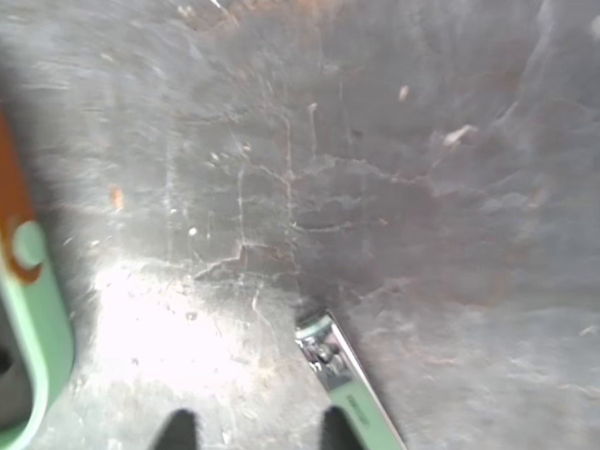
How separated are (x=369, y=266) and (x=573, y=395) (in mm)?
83

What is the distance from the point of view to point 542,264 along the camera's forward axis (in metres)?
0.153

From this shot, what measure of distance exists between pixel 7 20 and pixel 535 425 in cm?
20.8

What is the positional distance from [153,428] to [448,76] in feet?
0.468

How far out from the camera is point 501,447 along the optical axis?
0.543 ft

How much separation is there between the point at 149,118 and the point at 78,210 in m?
0.035

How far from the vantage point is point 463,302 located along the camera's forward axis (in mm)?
153

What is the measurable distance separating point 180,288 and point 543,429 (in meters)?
0.131

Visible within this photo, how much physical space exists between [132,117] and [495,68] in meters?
0.111

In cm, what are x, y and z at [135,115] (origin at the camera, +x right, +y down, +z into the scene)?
(-5.0, -3.1, 13.0)

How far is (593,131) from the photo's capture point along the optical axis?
0.145 meters

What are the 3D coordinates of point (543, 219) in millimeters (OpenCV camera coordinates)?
(76, -2, 149)

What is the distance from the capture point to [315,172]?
0.139 meters

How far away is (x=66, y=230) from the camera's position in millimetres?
136

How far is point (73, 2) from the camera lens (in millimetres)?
122

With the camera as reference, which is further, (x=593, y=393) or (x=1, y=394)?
(x=593, y=393)

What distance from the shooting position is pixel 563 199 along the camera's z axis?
0.488 ft

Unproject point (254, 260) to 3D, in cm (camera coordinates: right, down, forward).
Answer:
(-1.5, 1.0, 14.3)

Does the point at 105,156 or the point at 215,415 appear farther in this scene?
the point at 215,415

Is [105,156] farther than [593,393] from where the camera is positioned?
No

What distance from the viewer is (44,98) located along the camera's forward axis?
0.126 m
